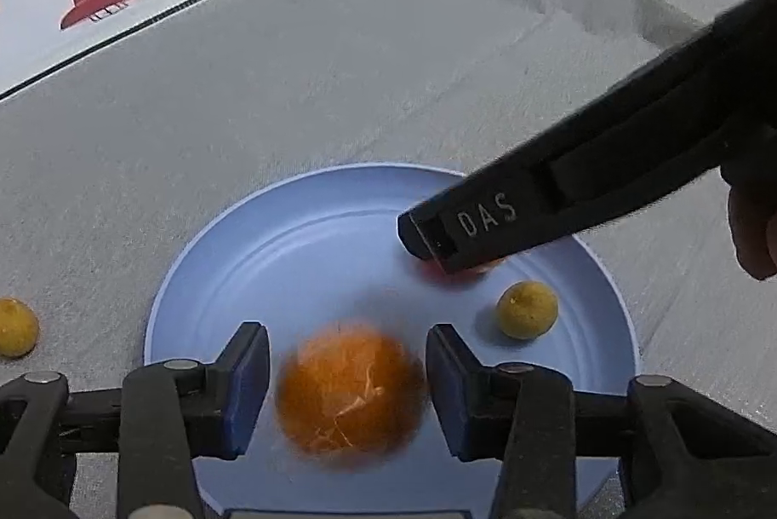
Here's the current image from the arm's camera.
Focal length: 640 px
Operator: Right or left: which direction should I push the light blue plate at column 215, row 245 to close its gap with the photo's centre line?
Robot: right
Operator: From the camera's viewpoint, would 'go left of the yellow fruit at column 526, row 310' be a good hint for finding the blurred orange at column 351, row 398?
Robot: yes
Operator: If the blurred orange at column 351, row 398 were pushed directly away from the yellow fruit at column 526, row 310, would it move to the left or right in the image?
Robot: left
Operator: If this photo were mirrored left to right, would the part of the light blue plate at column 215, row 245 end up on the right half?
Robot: yes
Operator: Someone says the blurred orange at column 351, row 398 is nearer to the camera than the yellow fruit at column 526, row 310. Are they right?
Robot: yes
